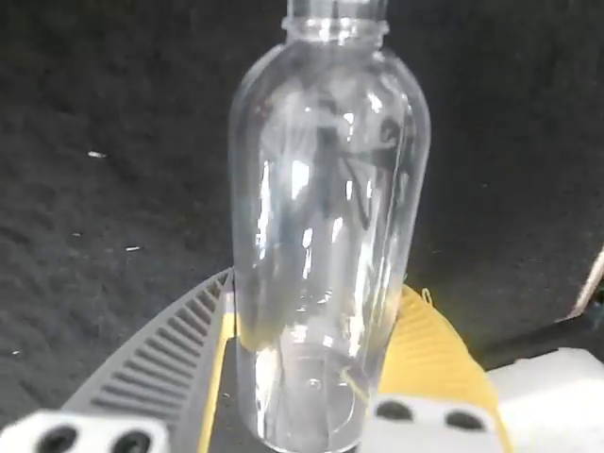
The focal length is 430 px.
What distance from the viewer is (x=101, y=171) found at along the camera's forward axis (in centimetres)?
12.5

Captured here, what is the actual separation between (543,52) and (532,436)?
0.122 meters

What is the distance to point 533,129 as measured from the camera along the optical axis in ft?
0.384

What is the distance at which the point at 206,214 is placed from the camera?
0.421ft

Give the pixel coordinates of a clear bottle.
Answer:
(327,227)

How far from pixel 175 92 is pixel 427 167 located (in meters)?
0.073

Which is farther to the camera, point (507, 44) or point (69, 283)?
point (69, 283)

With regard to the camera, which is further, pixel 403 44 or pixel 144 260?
pixel 144 260

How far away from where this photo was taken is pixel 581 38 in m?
0.108

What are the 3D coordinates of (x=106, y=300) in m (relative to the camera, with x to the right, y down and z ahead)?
(-0.061, 0.026, 0.142)

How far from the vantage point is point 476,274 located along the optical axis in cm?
13.4

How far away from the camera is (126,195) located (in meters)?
0.127

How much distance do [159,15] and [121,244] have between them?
0.067 metres

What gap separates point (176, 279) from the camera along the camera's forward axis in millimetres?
137

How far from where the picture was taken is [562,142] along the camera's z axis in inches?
4.65

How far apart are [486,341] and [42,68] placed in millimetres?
158

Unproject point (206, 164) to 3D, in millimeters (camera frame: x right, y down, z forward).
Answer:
(-24, -16, 123)
